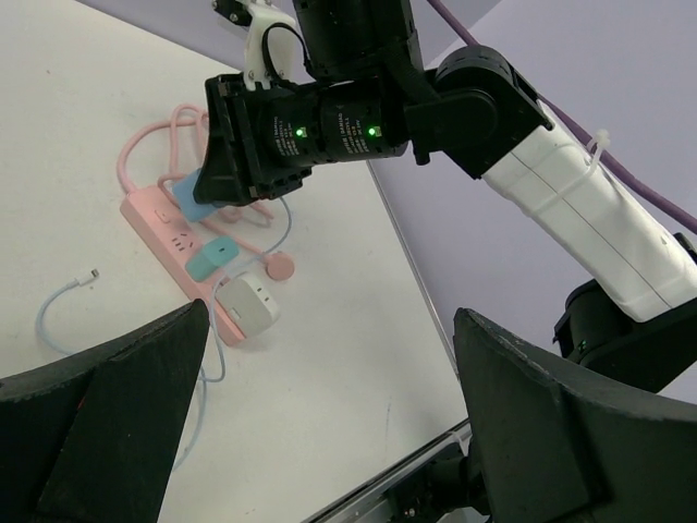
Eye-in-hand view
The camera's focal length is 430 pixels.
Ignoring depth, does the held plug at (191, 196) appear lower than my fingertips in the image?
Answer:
no
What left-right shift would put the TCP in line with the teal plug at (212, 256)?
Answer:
left: 5.4 in
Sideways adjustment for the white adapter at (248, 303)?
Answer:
left: 3.9 in
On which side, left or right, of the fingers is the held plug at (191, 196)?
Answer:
left
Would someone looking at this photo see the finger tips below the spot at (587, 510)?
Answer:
no
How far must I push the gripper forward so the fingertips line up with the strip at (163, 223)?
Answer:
9.8 in
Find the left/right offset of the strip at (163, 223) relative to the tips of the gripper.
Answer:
left: 7.9 in
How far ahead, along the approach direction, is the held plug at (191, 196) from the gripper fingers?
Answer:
9.1 in
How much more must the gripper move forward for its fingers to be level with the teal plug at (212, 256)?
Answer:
8.1 in
